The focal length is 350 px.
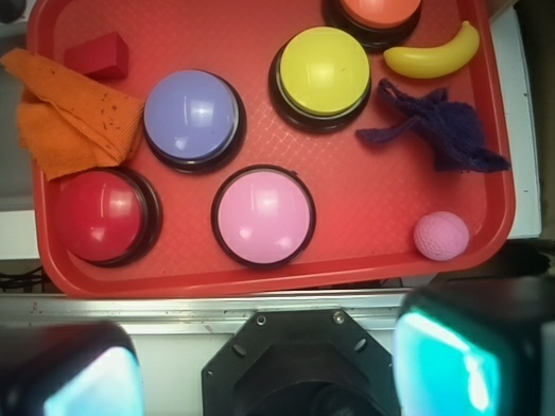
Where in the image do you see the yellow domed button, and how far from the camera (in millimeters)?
[321,75], 277 millimeters

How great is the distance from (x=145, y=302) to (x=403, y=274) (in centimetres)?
22.1

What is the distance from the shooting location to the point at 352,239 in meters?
0.31

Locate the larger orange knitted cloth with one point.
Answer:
(69, 117)

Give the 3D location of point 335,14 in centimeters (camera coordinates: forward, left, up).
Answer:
(30.0, -5.0, 16.7)

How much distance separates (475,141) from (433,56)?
0.08 meters

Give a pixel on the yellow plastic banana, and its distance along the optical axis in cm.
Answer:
(436,55), 29.4 cm

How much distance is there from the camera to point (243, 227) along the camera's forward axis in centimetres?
27.6

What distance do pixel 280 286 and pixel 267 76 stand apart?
183mm

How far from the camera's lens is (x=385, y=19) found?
0.28 metres

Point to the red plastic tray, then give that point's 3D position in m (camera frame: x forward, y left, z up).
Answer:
[269, 5], at (0.318, 0.008, 0.186)

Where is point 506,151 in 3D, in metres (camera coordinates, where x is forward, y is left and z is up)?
(0.301, -0.201, 0.050)

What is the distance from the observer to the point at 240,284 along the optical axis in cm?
29.0

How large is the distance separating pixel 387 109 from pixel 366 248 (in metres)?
0.13

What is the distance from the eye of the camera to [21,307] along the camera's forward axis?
29.2cm

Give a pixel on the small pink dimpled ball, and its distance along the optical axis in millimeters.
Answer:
[443,236], 284 millimeters

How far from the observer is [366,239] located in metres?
0.31

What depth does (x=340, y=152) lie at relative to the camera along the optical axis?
312mm

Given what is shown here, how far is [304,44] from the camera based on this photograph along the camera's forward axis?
0.28 m
